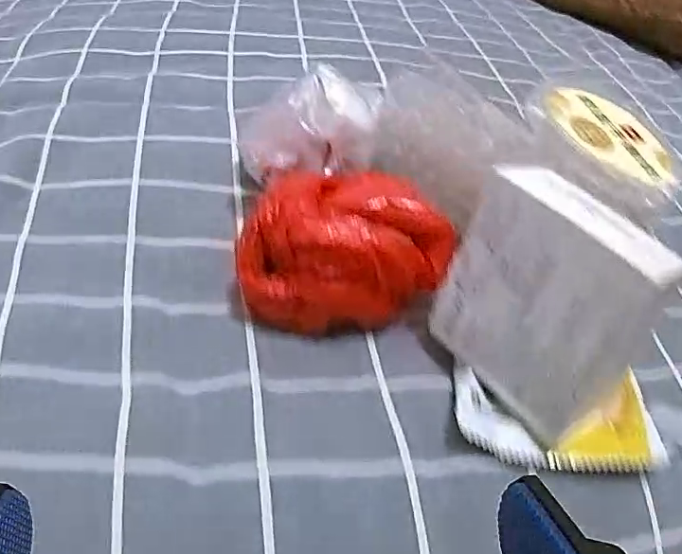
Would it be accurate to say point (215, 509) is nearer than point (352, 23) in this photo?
Yes

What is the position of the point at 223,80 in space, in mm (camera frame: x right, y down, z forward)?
(-71, -126, 349)

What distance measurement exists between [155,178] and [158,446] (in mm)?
144

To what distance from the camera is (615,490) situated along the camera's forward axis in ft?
0.64

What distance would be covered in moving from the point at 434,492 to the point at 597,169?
6.02 inches

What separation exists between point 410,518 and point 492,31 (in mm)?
469

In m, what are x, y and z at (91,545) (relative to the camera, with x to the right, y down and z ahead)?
(-0.075, 0.082, 0.152)

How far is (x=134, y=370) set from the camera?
0.20 m

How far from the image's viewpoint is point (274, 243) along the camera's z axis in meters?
0.21

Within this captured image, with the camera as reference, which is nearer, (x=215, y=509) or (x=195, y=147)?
(x=215, y=509)

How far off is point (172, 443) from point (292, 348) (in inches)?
2.40

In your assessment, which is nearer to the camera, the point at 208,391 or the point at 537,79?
the point at 208,391

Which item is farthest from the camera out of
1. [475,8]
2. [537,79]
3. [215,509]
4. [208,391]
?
[475,8]

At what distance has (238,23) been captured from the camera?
1.377ft

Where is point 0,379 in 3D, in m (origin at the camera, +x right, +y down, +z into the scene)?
(-0.122, 0.035, 0.182)

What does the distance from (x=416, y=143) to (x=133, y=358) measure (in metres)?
0.16

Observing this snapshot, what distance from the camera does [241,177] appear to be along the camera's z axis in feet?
0.94

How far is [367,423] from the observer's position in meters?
0.20

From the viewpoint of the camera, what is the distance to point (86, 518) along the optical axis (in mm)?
157

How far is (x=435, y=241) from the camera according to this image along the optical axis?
0.747 feet

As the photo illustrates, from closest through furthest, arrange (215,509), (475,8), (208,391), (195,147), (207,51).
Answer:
(215,509) → (208,391) → (195,147) → (207,51) → (475,8)

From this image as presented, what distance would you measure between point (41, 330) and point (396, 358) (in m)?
0.14

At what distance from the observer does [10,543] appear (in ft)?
0.29
